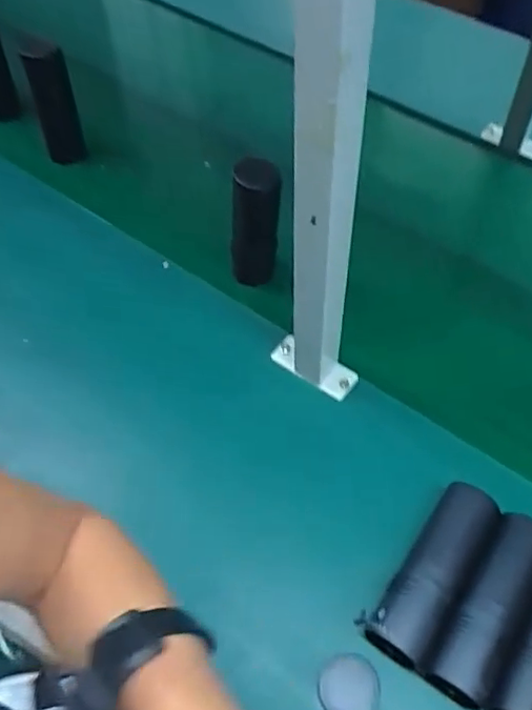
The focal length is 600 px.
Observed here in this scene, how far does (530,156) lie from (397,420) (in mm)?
554

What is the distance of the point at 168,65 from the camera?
52.51 inches

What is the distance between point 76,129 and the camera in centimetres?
92.2

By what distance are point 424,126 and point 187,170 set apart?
0.398 m

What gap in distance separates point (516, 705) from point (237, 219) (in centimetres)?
55.1

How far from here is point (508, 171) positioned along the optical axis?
99.1cm

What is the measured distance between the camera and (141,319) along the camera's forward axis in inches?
29.84

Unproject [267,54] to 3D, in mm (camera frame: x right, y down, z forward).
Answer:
(5, -579, 1157)

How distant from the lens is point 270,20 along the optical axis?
113.0 cm

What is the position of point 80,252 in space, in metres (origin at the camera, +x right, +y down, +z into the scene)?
(-0.245, -0.136, 0.826)

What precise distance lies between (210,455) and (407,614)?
29.2cm

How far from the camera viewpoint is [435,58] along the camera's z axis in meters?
1.177

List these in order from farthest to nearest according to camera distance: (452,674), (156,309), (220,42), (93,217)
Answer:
(220,42) > (93,217) > (156,309) > (452,674)

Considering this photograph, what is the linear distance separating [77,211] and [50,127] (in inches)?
6.81

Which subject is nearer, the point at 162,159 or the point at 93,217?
the point at 93,217

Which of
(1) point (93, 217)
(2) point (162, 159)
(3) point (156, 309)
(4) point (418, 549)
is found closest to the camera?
(4) point (418, 549)

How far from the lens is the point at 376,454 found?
26.74 inches

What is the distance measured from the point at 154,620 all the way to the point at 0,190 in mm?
729

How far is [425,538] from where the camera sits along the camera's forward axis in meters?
0.540

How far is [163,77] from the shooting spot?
134.5 cm

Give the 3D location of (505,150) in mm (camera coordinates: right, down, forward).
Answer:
(395, -337, 955)

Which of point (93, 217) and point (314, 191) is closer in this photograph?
point (314, 191)

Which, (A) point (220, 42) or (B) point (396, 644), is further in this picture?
(A) point (220, 42)
